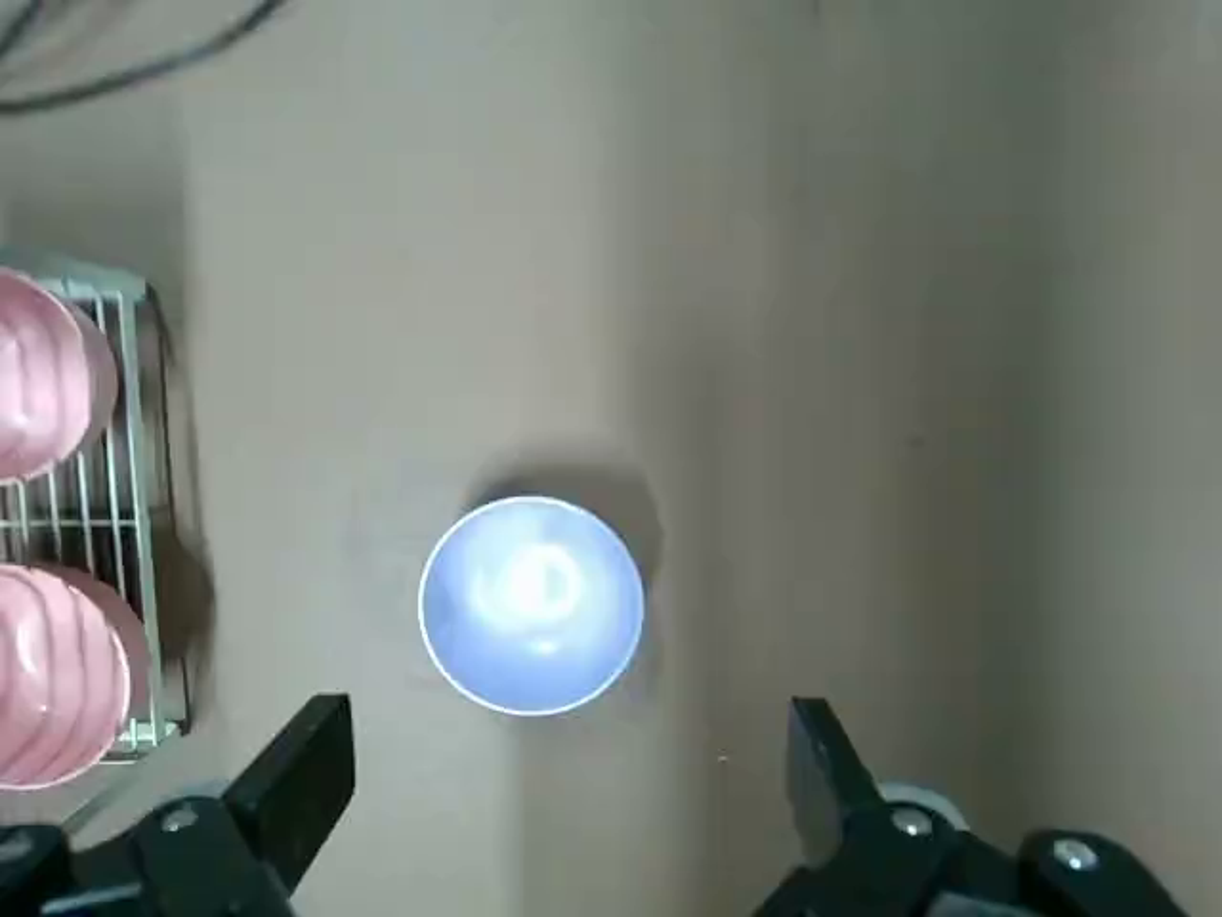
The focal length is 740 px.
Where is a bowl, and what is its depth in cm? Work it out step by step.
Pixel: (531, 591)
Opposite edges: (419, 606), (644, 606)
Apparent span = 644 - 419 = 225 px
Real span ≈ 14.1 cm
Distance from the camera = focal length · real span / apparent span = 740 · 14.1 / 225 = 46.4 cm
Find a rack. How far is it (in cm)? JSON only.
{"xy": [86, 514], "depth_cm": 48.6}
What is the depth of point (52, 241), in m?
0.482
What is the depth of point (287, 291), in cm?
48.7
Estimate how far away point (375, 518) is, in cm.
50.2
